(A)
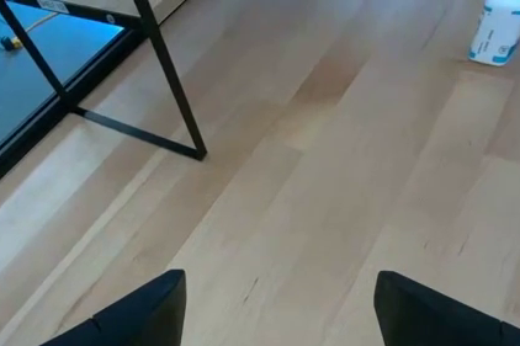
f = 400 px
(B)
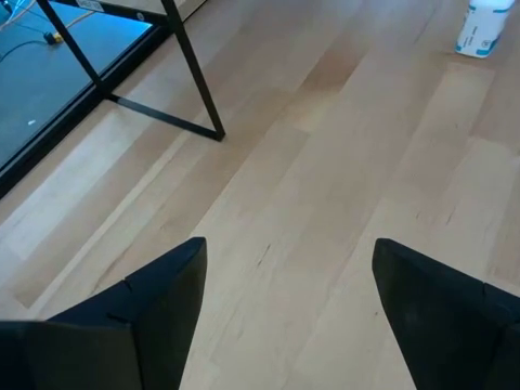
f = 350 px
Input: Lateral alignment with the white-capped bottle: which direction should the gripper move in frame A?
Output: right
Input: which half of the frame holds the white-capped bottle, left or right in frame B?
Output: right
